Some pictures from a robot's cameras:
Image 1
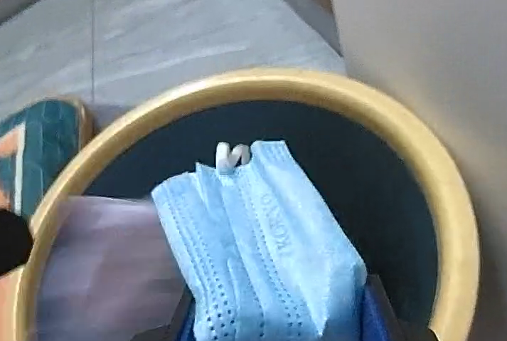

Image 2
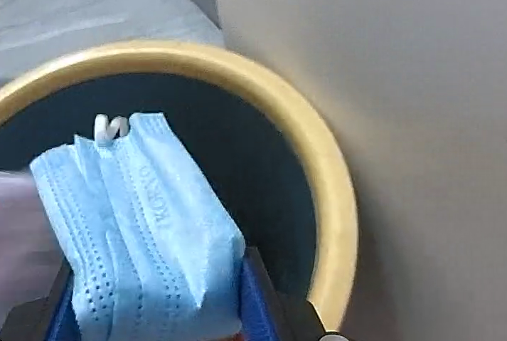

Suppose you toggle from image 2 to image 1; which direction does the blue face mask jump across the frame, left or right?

Right

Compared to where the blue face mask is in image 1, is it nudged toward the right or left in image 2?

Left

